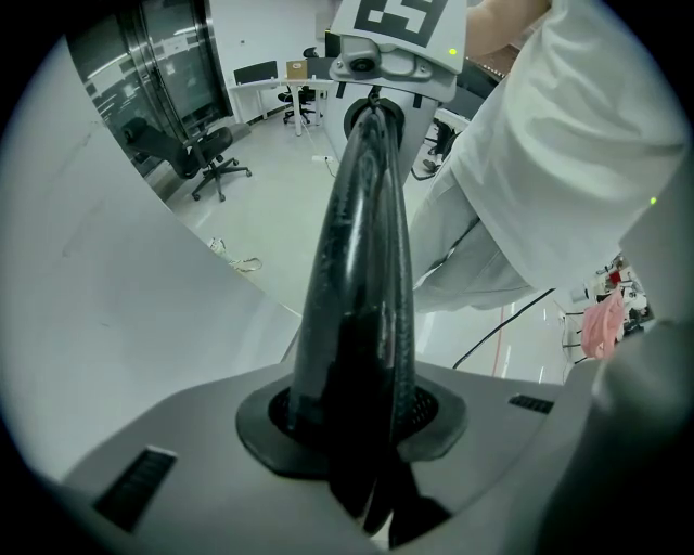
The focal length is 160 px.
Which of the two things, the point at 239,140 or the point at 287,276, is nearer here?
the point at 287,276

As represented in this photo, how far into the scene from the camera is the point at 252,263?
3.487 feet

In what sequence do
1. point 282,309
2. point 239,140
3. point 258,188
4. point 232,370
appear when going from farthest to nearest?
point 239,140
point 258,188
point 282,309
point 232,370

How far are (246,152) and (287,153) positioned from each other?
60.3 centimetres

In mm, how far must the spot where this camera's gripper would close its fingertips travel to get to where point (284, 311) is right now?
534

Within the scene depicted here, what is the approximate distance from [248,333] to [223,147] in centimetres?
164.2

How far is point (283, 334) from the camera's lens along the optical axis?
2.234 feet

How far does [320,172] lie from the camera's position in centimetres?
148.5

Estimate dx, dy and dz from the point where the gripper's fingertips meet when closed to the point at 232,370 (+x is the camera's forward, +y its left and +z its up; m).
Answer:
(0.263, 0.339, -0.222)

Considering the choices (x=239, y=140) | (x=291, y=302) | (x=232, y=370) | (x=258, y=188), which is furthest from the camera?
(x=239, y=140)

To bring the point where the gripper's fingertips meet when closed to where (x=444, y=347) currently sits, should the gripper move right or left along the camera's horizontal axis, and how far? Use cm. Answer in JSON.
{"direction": "right", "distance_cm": 64.7}

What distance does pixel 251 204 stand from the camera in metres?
1.268

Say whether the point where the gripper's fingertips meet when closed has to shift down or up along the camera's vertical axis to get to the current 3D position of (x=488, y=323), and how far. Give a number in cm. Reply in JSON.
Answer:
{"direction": "down", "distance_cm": 35.0}

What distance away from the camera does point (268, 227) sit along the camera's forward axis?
1189 millimetres

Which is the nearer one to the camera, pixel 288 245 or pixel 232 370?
pixel 232 370

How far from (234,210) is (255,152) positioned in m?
1.050

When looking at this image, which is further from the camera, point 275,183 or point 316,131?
point 316,131

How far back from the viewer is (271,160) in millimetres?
1532

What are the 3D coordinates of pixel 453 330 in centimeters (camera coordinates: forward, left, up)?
(103.0, -75.9, -40.2)

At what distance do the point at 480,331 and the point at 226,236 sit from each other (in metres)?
2.159

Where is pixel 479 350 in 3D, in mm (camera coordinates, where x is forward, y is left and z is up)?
(978, -995, -579)

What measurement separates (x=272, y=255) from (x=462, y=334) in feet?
4.900

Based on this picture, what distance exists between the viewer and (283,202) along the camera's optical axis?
1.298 metres

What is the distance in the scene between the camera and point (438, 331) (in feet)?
3.342

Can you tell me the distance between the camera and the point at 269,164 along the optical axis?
150.8 centimetres

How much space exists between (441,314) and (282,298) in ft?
3.612

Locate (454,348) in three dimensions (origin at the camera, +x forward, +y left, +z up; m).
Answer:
(0.977, -0.749, -0.523)
